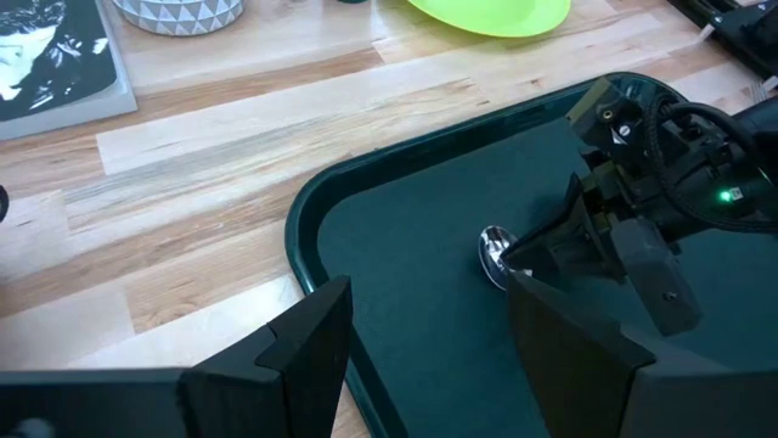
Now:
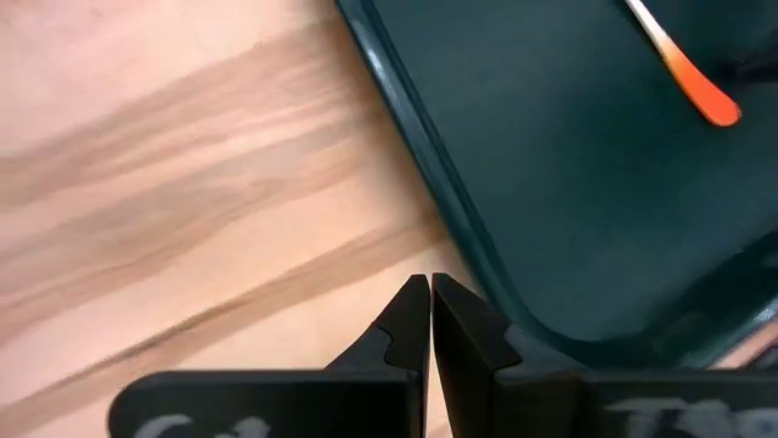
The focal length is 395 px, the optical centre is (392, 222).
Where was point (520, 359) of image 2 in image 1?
on the gripper
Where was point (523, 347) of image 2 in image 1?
on the gripper
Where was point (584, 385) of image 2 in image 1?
on the gripper
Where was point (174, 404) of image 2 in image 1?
on the gripper
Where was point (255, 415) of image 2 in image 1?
on the gripper
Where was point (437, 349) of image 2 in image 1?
on the gripper
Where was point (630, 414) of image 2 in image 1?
on the gripper
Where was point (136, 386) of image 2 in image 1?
on the gripper
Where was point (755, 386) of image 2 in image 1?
on the gripper
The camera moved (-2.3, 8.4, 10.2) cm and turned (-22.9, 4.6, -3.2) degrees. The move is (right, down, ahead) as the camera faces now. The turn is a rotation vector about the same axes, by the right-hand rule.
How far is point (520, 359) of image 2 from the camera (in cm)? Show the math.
Match in image 1: it moves with the camera, so can't triangulate
Depth by eye ≈ 6.1 cm
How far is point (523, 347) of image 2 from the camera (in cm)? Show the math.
Match in image 1: it moves with the camera, so can't triangulate
Depth by eye ≈ 6.5 cm
